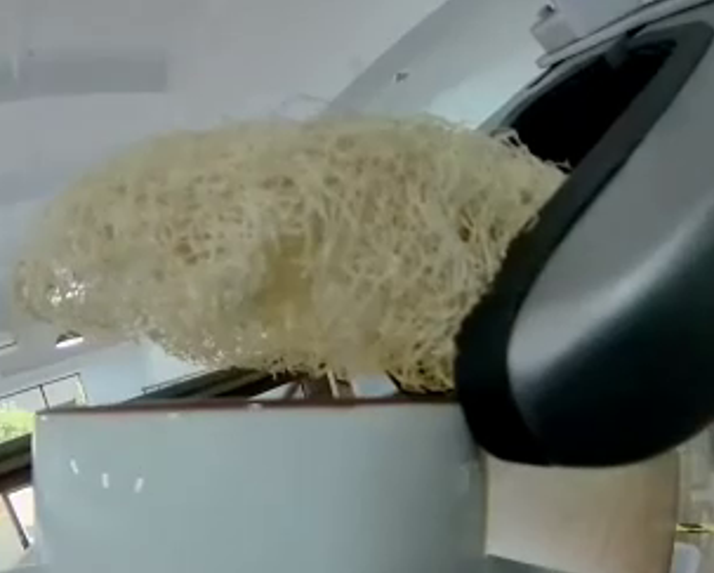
Input: Tell me how far into the scene point column 309, row 227 sits, measured from the camera. In m, please.
Output: 0.069
Input: distance from camera to point column 375, row 187? In m, please.
Output: 0.074
Input: Depth reading at point column 455, row 248? In m, please.
Output: 0.072
Input: How far does point column 425, row 218 sit from point column 411, row 182? In m, please.
Output: 0.008
